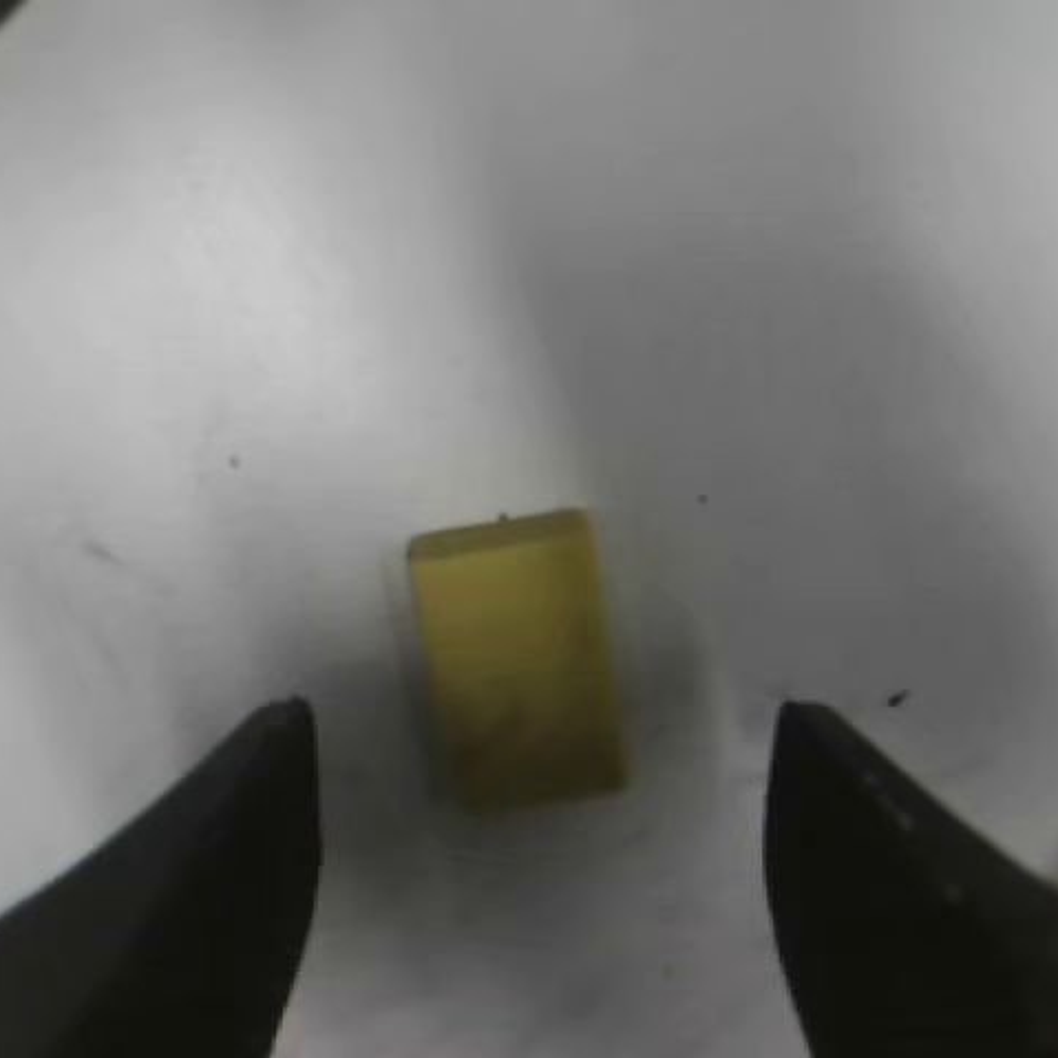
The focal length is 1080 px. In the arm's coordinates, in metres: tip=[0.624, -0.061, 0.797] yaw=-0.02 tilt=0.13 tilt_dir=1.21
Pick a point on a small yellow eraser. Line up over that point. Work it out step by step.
Small yellow eraser: at (513, 654)
Where the gripper would land: (531, 714)
Gap right in the image ≈ -0.002 m
Gap up in the image ≈ 0.008 m
Image right, in the arm's axes = (cos(yaw), sin(yaw)) = (cos(-0.02), sin(-0.02)) = (1.000, -0.020)
Image up, in the arm's axes = (-sin(yaw), cos(yaw)) = (0.020, 1.000)
Move = gap right × image right + gap up × image up = -0.002 × (1.000, -0.020) + 0.008 × (0.020, 1.000) = (-0.002, 0.008) m
New position = tip + move = (0.624, -0.061) + (-0.002, 0.008) = (0.622, -0.053) m
Distance to move = √((-0.002)² + 0.008²) = 0.008 m
Lined up before the move (within 0.02 m)? 0.008 < 0.02, so yes
